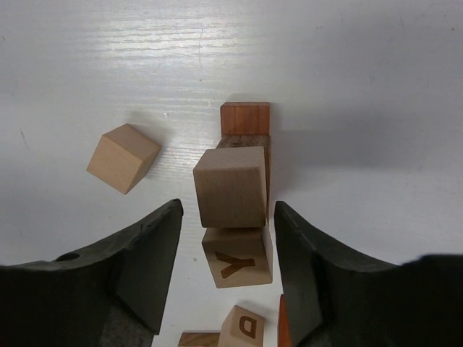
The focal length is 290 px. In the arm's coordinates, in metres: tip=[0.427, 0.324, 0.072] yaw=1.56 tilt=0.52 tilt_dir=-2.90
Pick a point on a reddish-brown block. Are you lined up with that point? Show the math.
Reddish-brown block: pixel (244, 118)
Where the gripper would land: (227, 207)
Gap right in the picture ≈ 0.004 m
Gap up in the picture ≈ 0.039 m
Picture right, in the arm's axes = (cos(yaw), sin(yaw)) = (cos(1.56), sin(1.56)) = (0.011, 1.000)
Picture up, in the arm's axes = (-sin(yaw), cos(yaw)) = (-1.000, 0.011)
Move = gap right · picture right + gap up · picture up = 0.004 · (0.011, 1.000) + 0.039 · (-1.000, 0.011) = (-0.039, 0.004) m
New position = tip + move = (0.427, 0.324) + (-0.039, 0.004) = (0.388, 0.328) m
Length of the move = √((-0.039)² + 0.004²) = 0.039 m
Lined up (within 0.02 m)? 0.039 ≥ 0.02, so no
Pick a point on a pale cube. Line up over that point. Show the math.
Pale cube: pixel (230, 187)
Where the gripper would land: (227, 207)
Gap right in the picture ≈ 0.005 m
Gap up in the picture ≈ 0.020 m
Picture right, in the arm's axes = (cos(yaw), sin(yaw)) = (cos(1.56), sin(1.56)) = (0.011, 1.000)
Picture up, in the arm's axes = (-sin(yaw), cos(yaw)) = (-1.000, 0.011)
Move = gap right · picture right + gap up · picture up = 0.005 · (0.011, 1.000) + 0.020 · (-1.000, 0.011) = (-0.020, 0.005) m
New position = tip + move = (0.427, 0.324) + (-0.020, 0.005) = (0.407, 0.329) m
Length of the move = √((-0.020)² + 0.005²) = 0.021 m
Lined up to begin with (within 0.02 m)? 0.021 ≥ 0.02, so no
